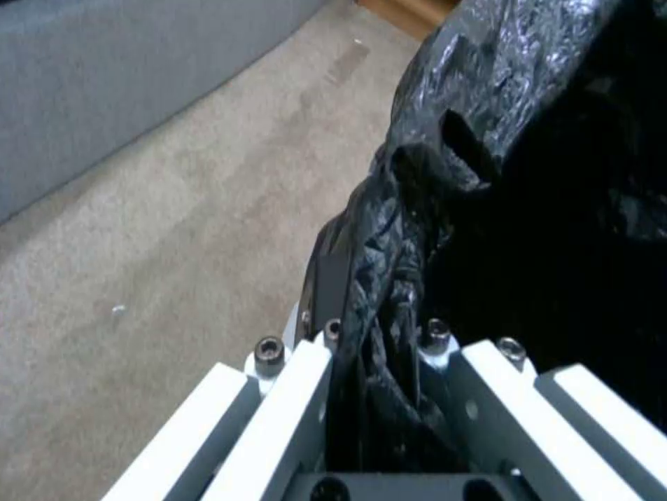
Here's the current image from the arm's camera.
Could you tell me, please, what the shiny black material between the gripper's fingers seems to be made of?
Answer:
Thin plastic film
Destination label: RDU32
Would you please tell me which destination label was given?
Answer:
The destination label given is RDU32.
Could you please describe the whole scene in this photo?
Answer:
A gripper with pale, angled fingers is at the bottom of the view, with a shiny, wrinkled black bag bunched between them. The bag opens into a dark interior on the right. On the left there is a beige carpeted floor and a grey upholstered-looking surface.
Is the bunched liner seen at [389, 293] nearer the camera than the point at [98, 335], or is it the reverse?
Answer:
the bunched liner seen at [389, 293]
